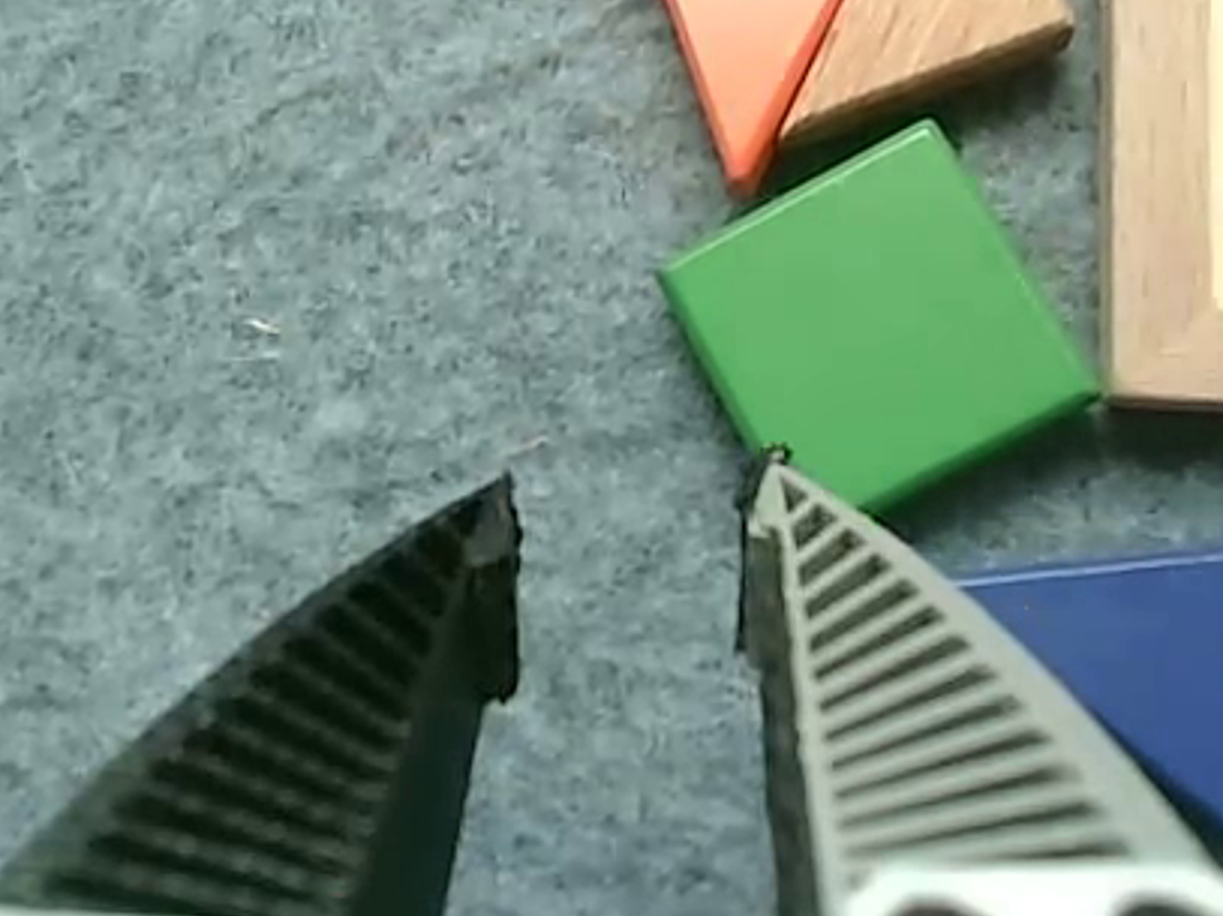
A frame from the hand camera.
- Determine whether the green square is narrower than 1.8 centimeters. (Y/N)
= N
- Looking at this photo, what's the depth of the green square in cm?
= 14.5
